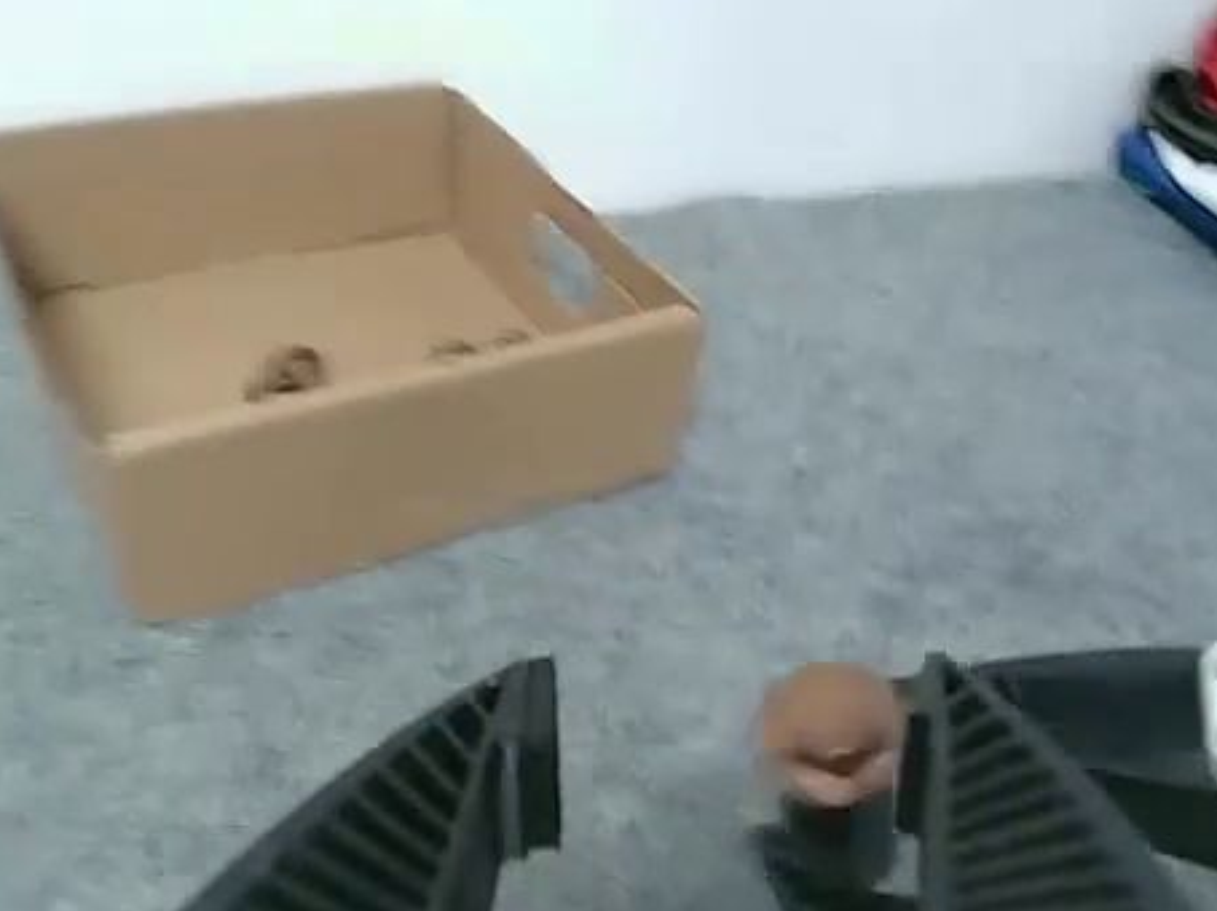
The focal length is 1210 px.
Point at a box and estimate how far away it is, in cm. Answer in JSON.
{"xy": [371, 234], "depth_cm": 52.1}
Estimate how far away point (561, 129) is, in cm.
55.5
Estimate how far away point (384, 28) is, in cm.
49.4
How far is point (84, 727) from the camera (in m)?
0.322
